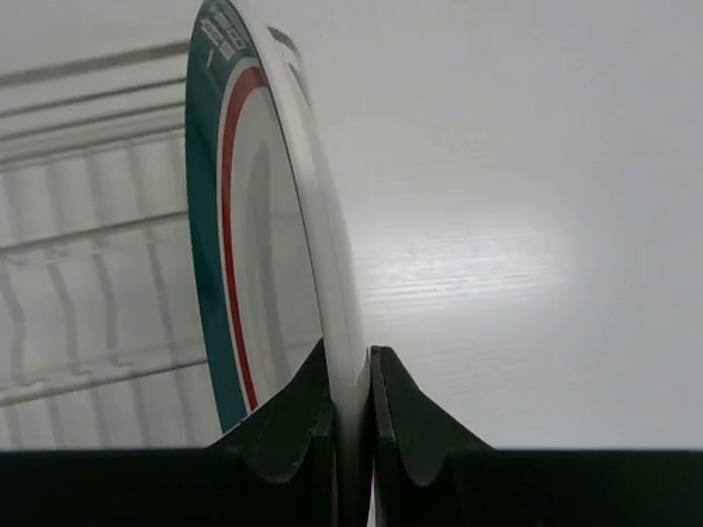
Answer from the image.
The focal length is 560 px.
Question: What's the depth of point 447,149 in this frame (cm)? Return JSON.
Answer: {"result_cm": 44.1}

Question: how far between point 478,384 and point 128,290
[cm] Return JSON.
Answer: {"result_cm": 28.2}

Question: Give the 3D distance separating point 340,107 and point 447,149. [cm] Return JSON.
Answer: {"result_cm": 9.1}

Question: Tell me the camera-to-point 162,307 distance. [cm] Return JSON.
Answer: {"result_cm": 42.9}

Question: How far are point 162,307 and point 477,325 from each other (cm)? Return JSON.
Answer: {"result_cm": 24.6}

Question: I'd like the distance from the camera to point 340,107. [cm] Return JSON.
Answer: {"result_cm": 44.1}

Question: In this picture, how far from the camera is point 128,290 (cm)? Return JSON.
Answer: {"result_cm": 42.9}

